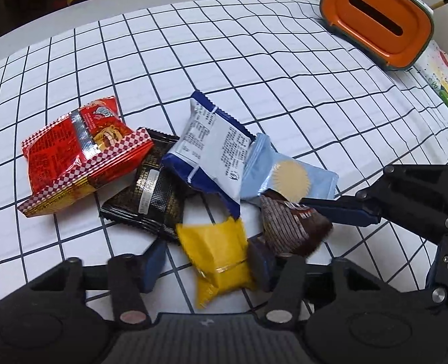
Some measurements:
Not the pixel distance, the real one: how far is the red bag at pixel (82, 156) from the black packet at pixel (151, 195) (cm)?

5.1 cm

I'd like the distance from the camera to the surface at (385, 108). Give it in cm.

27.7 cm

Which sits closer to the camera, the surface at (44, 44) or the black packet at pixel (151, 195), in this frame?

the black packet at pixel (151, 195)

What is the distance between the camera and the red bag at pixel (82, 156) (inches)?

5.4 in

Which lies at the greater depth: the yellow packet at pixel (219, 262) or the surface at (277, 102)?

the surface at (277, 102)

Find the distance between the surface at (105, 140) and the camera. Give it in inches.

5.7 in

